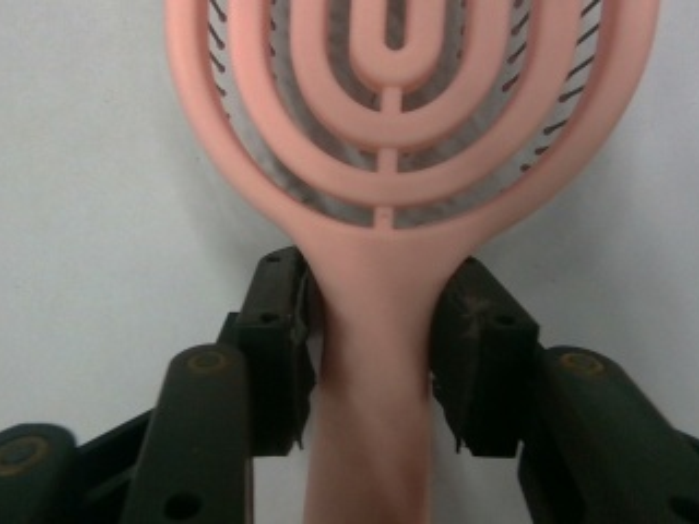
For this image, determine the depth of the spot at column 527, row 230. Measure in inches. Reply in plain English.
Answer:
Along the camera's viewing axis, the spot at column 527, row 230 is 4.4 in out.
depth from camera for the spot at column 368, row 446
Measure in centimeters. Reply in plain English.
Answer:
The range from the camera to the spot at column 368, row 446 is 7.7 cm.
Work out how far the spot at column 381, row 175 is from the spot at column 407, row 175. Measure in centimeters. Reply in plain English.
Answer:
The spot at column 381, row 175 and the spot at column 407, row 175 sit about 0.4 cm from each other.
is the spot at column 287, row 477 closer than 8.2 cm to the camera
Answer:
No
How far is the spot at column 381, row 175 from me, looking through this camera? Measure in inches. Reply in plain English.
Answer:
The estimated depth of the spot at column 381, row 175 from the camera is 2.7 in.
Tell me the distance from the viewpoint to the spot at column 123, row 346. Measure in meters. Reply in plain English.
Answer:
The spot at column 123, row 346 is at a depth of 0.106 m.
